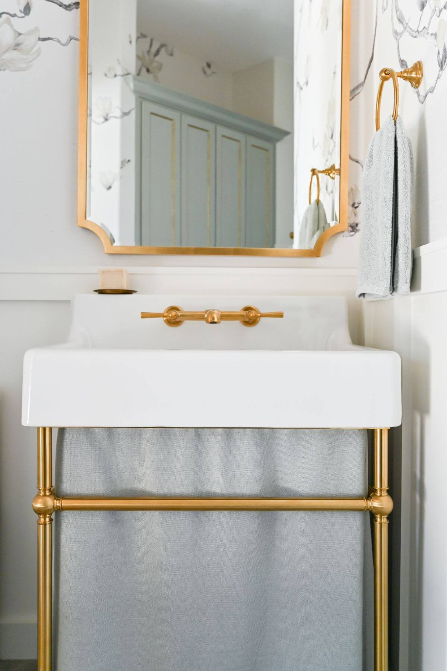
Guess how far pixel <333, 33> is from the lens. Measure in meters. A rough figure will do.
Approximately 1.85m.
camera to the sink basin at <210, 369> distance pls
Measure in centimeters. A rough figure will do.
Approximately 122cm.
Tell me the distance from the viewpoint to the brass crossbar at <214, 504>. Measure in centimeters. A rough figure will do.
Approximately 132cm.
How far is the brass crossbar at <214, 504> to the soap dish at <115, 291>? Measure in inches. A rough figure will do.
Approximately 26in.
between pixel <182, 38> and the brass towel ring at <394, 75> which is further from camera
Pixel <182, 38>.
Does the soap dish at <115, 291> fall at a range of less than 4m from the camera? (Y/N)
Y.
